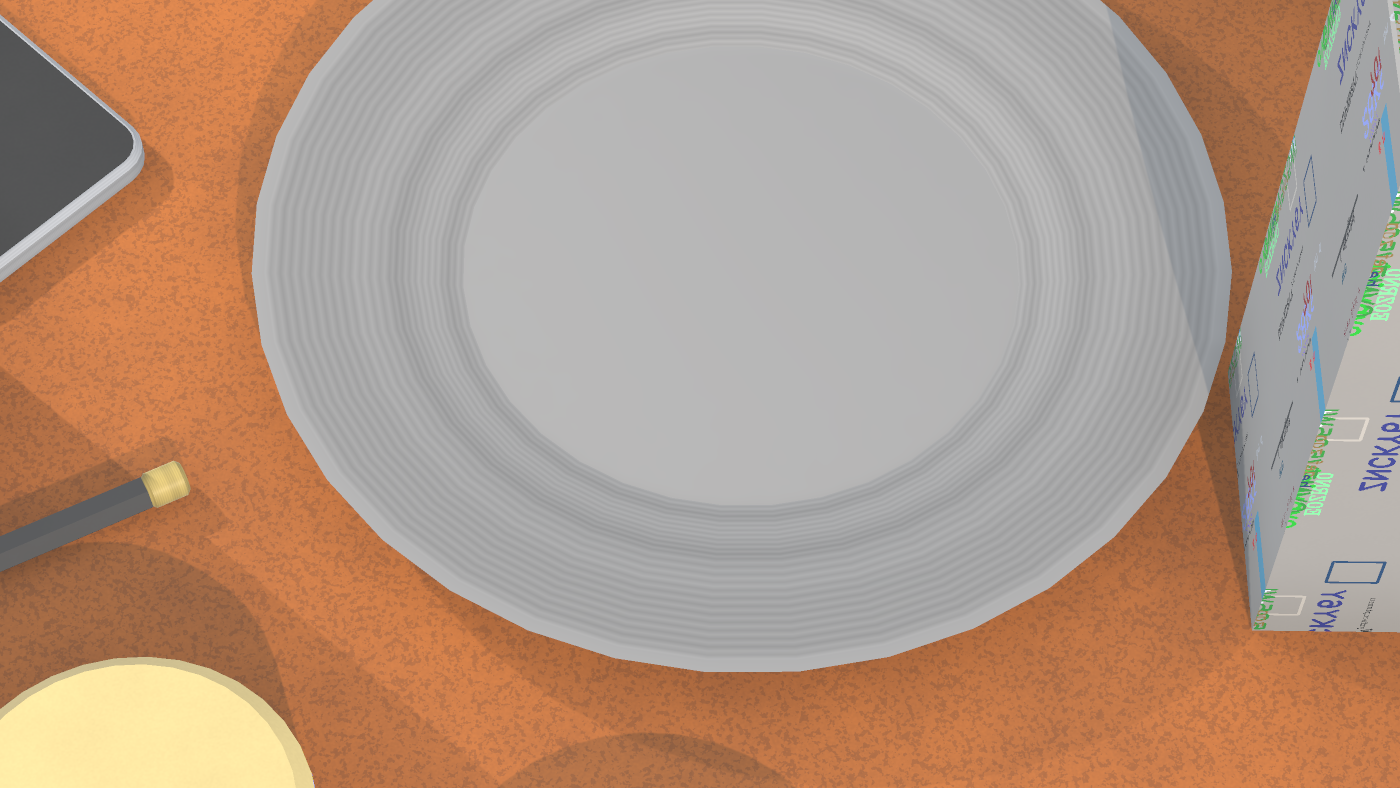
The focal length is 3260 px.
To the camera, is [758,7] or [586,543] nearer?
[586,543]

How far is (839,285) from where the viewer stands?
83.5 cm

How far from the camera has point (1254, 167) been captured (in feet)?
2.826

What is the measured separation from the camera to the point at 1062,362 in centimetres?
81.7

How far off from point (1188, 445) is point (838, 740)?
12.1 cm

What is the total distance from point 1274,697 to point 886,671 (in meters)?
0.093

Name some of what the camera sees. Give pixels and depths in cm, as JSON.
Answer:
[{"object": "plate", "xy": [742, 308], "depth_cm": 83.1}]

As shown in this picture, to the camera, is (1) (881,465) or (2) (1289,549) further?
(1) (881,465)

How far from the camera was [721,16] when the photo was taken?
0.877 meters

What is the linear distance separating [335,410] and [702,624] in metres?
0.107

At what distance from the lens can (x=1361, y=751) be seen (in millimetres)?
771

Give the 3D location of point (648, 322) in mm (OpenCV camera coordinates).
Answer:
(-13, -18, 828)

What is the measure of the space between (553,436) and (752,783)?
0.104m

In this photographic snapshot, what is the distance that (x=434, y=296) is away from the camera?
2.717 ft

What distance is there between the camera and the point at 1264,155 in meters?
0.863

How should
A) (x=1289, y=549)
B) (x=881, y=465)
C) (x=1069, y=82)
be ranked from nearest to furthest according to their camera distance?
1. (x=1289, y=549)
2. (x=881, y=465)
3. (x=1069, y=82)

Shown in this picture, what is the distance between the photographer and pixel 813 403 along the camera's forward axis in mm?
816

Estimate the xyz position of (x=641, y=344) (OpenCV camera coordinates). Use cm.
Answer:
(-1.5, -1.3, 82.4)
